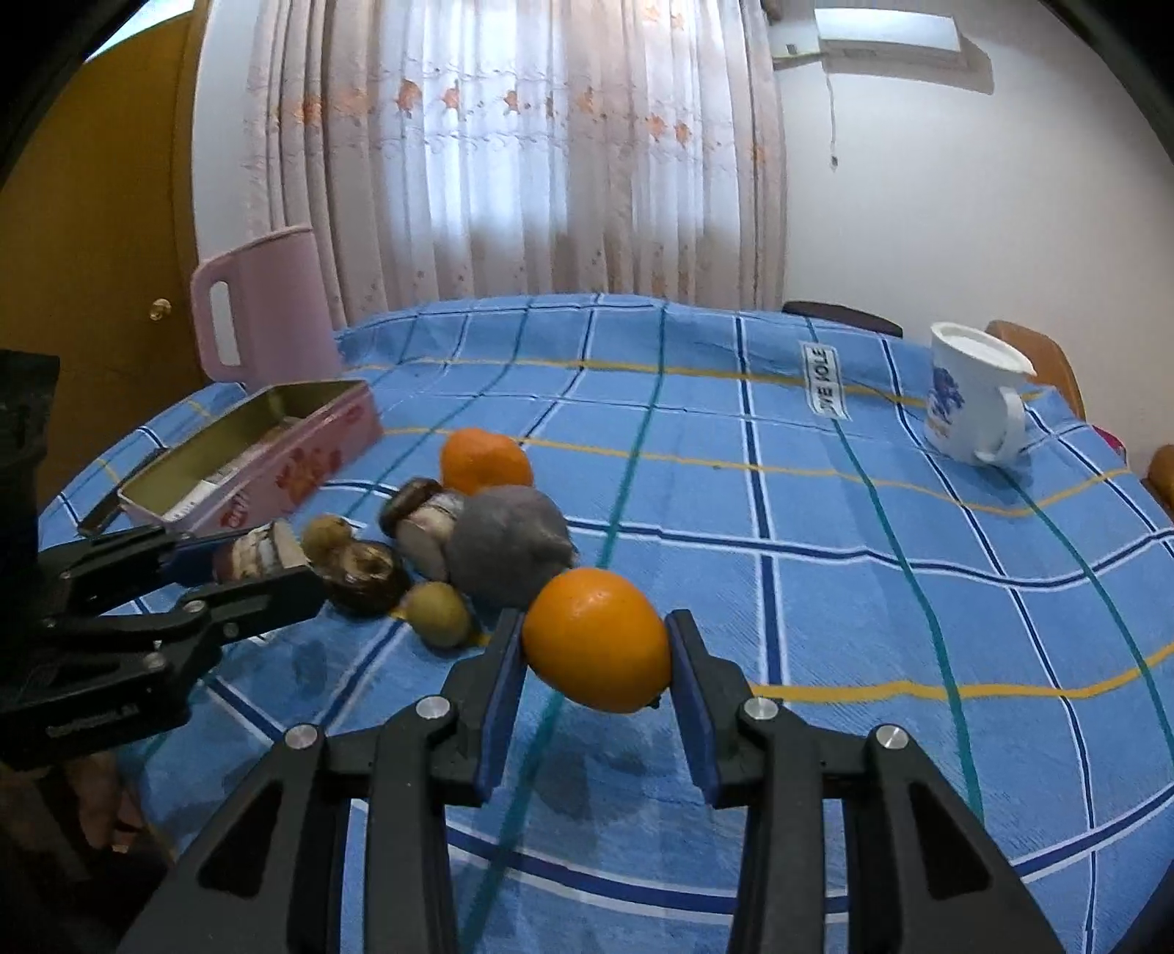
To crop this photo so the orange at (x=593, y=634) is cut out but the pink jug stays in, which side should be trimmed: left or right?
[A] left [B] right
B
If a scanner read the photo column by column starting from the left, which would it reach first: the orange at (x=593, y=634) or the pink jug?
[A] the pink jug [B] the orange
A
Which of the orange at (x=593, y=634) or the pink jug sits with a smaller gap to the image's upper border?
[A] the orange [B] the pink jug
B
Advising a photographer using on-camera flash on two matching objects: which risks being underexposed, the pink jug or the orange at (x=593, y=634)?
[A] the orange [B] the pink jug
B
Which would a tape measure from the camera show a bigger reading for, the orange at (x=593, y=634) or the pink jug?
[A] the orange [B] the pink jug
B
